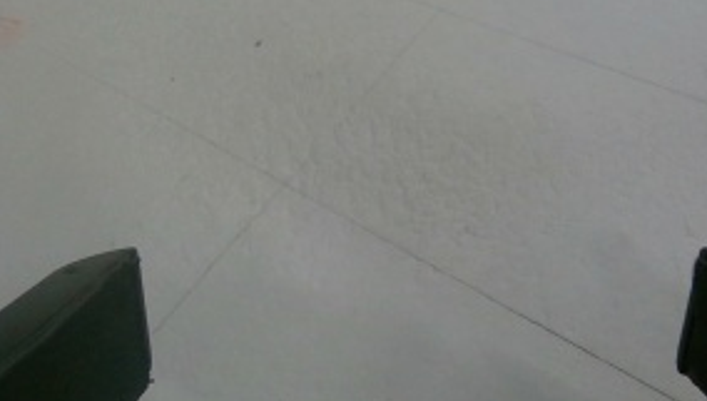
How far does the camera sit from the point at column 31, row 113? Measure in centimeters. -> 20.2 centimeters.
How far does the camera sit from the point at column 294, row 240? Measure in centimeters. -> 15.8 centimeters.
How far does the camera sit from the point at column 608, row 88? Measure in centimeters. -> 17.7 centimeters.
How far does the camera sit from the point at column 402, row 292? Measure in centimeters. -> 14.5 centimeters.
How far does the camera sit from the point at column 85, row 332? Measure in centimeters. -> 7.1 centimeters.
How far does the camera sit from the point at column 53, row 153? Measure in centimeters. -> 18.9 centimeters.
